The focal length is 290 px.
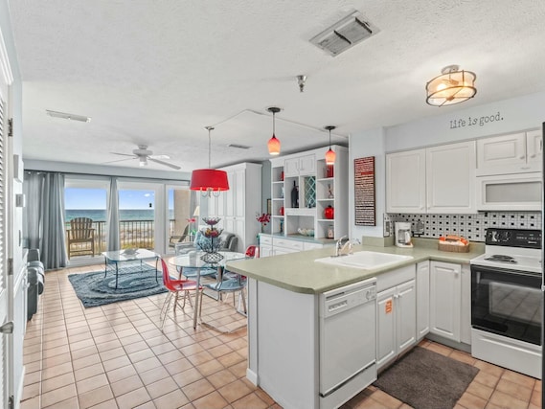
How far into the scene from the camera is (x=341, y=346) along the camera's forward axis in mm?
1913

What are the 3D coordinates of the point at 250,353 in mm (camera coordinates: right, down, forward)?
(-169, 1170, 2275)

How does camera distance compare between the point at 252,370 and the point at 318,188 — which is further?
the point at 318,188

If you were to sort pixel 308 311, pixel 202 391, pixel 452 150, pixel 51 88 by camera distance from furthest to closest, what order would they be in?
pixel 452 150
pixel 51 88
pixel 202 391
pixel 308 311

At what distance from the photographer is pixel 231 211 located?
6.63 m

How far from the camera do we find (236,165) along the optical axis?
6.45 metres

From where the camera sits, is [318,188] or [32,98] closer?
[32,98]

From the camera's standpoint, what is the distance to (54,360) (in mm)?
2690

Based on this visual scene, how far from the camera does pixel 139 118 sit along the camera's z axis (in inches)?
135

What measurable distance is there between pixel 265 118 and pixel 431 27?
202 cm

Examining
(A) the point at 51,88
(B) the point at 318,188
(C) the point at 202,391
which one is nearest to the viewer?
(C) the point at 202,391

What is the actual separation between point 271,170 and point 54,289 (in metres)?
4.27

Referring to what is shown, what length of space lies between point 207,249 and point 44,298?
2.73m

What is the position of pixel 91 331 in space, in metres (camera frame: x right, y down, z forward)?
(-2.00, 1.41, 3.30)

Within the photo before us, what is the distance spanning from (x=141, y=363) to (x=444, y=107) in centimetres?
382

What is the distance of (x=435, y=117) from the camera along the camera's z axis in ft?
10.4

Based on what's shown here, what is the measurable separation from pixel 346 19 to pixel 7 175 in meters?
2.01

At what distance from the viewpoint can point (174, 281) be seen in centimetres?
364

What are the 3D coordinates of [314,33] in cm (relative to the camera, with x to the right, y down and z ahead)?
(25, -102, 171)

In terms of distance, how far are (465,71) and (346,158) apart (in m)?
2.60

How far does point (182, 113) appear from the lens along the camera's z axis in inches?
127

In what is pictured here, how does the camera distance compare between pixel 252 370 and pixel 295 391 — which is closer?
pixel 295 391

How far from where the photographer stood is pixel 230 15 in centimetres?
158
